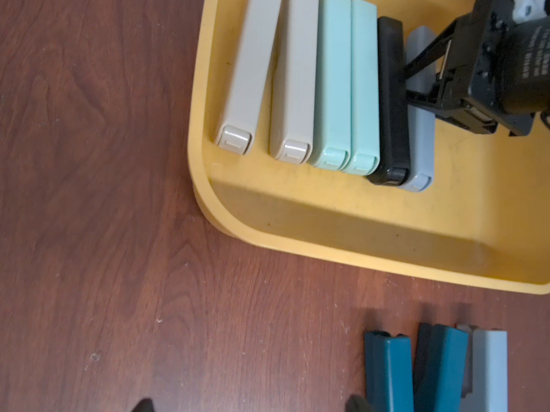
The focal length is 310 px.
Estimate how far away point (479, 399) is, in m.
0.28
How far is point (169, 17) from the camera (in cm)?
24.5
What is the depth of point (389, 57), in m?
0.27
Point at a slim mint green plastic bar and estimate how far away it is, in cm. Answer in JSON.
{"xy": [361, 165], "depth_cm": 25.9}
